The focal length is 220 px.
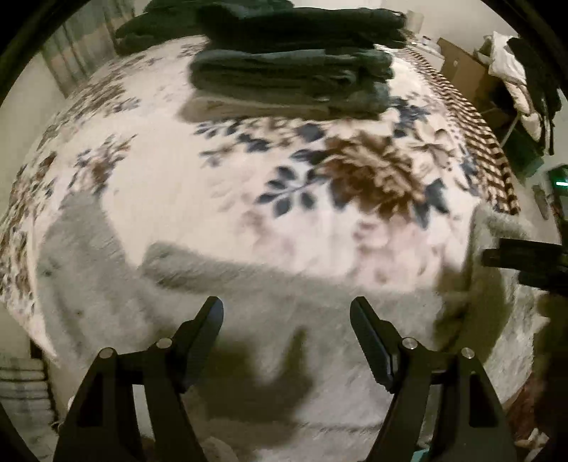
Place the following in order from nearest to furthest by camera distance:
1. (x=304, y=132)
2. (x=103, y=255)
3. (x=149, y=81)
(x=103, y=255) → (x=304, y=132) → (x=149, y=81)

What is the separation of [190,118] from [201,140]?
7.7 centimetres

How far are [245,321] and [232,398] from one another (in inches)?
3.46

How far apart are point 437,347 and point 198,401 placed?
278mm

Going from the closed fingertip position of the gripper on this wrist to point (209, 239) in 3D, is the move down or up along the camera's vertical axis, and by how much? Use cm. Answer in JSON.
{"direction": "up", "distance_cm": 3.6}

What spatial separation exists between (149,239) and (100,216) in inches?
4.89

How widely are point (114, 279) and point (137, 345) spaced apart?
9.0 cm

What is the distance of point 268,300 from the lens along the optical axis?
212mm

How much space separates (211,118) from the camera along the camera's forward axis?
31.2 centimetres

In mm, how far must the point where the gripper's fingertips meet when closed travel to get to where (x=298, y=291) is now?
89

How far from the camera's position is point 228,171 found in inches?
10.68

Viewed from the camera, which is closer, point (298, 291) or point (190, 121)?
point (298, 291)

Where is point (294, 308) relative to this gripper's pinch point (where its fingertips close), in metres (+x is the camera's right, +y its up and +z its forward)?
(0.009, -0.032, 0.079)

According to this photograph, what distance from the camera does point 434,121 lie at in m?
0.317

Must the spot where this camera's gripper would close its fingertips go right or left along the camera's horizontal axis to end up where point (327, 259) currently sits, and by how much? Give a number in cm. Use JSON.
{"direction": "right", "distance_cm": 4.5}

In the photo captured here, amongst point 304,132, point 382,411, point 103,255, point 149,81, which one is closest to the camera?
point 382,411

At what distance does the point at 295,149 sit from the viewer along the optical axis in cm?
28.5

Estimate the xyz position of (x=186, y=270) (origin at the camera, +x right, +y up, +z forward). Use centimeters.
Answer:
(-11.0, -3.3, 22.2)

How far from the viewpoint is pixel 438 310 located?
0.668 feet

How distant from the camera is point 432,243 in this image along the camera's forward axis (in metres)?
0.238

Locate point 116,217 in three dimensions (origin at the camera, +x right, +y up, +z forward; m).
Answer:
(-0.251, 0.034, 0.248)

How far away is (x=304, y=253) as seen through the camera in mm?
234

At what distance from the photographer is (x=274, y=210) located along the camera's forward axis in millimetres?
251

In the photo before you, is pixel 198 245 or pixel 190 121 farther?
pixel 190 121

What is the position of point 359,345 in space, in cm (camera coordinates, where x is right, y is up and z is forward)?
(7.4, -10.7, 19.4)
